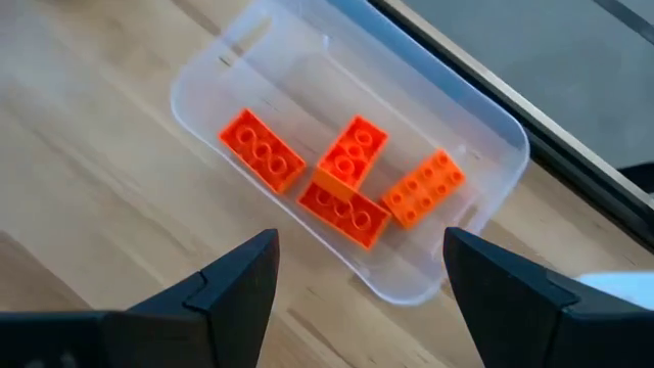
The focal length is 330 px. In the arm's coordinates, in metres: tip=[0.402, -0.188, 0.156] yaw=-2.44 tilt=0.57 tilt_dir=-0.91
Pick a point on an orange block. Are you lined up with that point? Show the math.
Orange block: at (248, 137)
Where the gripper would land: (340, 249)
Offset right in the image ≈ -0.072 m
Offset up in the image ≈ 0.083 m
Image right, in the arm's axes = (cos(yaw), sin(yaw)) = (cos(-2.44), sin(-2.44)) = (-0.764, -0.645)
Image up, in the arm's axes = (-sin(yaw), cos(yaw)) = (0.645, -0.764)
Move = offset right · image right + offset up · image up = -0.072 · (-0.764, -0.645) + 0.083 · (0.645, -0.764) = (0.109, -0.017) m
Goal = tip + move = (0.402, -0.188) + (0.109, -0.017) = (0.511, -0.205) m
Distance to move = √(0.109² + (-0.017)²) = 0.110 m
Lined up (within 0.02 m)? 0.110 ≥ 0.02, so no
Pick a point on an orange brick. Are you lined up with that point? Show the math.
Orange brick: at (355, 216)
Where the gripper would land: (340, 249)
Offset right in the image ≈ 0.010 m
Offset up in the image ≈ 0.024 m
Image right, in the arm's axes = (cos(yaw), sin(yaw)) = (cos(-2.44), sin(-2.44)) = (-0.764, -0.645)
Image up, in the arm's axes = (-sin(yaw), cos(yaw)) = (0.645, -0.764)
Move = offset right · image right + offset up · image up = 0.010 · (-0.764, -0.645) + 0.024 · (0.645, -0.764) = (0.008, -0.025) m
Goal = tip + move = (0.402, -0.188) + (0.008, -0.025) = (0.410, -0.213) m
Distance to move = √(0.008² + (-0.025)²) = 0.026 m
Lined up (within 0.02 m)? 0.026 ≥ 0.02, so no
